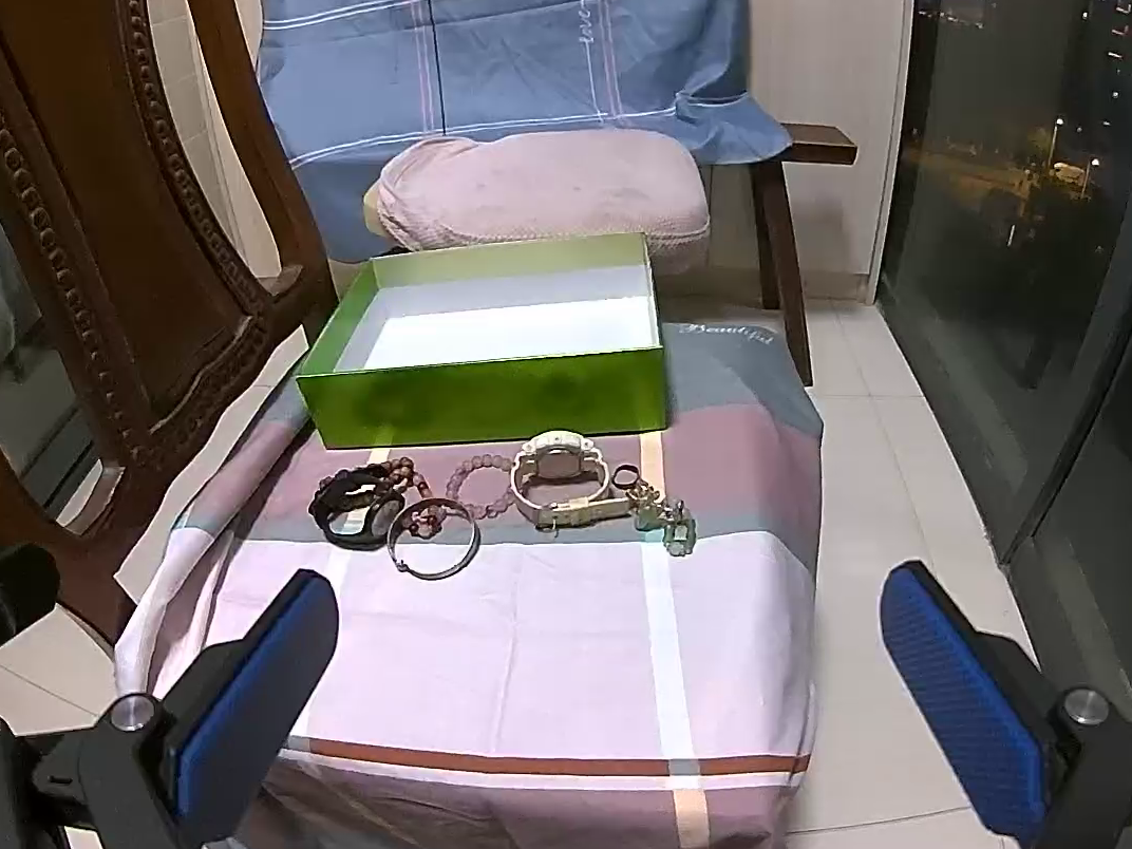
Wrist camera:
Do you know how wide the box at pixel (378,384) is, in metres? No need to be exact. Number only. 0.30
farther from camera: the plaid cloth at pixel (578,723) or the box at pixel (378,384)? box
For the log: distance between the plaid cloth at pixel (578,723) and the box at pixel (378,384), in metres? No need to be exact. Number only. 0.27
